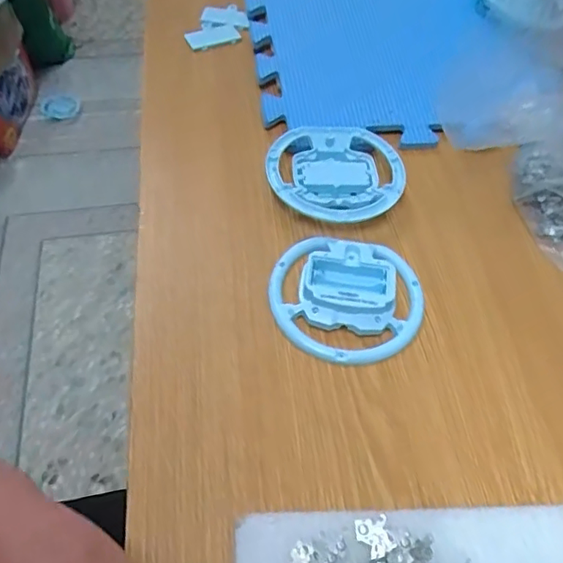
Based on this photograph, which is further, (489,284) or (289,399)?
(489,284)

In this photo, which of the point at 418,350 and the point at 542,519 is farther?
the point at 418,350

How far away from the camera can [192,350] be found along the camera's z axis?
14.38 inches

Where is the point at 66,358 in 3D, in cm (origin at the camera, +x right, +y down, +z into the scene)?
(-46.6, 16.8, 122.5)

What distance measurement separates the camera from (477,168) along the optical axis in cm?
49.1

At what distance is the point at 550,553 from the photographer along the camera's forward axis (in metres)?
0.292

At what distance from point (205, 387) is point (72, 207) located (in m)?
1.434

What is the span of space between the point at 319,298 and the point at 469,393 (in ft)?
0.366

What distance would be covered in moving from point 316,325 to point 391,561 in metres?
0.146

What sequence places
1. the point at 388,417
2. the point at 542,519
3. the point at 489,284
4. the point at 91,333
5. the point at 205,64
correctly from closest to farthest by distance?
the point at 542,519 < the point at 388,417 < the point at 489,284 < the point at 205,64 < the point at 91,333

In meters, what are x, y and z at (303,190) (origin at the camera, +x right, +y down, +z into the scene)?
(0.017, -0.071, 0.437)

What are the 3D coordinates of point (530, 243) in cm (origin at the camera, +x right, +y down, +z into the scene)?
(19.2, -3.0, 43.5)

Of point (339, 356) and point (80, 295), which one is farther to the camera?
point (80, 295)

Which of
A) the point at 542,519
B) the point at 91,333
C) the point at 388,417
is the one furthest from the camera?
the point at 91,333

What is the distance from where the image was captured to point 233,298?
15.42 inches

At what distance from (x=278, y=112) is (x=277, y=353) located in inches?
9.72

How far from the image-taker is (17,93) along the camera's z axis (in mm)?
1818

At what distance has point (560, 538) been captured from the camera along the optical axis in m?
0.297

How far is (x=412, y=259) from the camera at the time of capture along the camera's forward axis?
416 mm

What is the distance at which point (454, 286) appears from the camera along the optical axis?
1.323ft

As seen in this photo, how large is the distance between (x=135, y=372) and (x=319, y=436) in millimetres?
123

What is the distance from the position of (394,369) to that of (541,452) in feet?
0.318

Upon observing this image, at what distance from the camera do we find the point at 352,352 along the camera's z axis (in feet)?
1.193
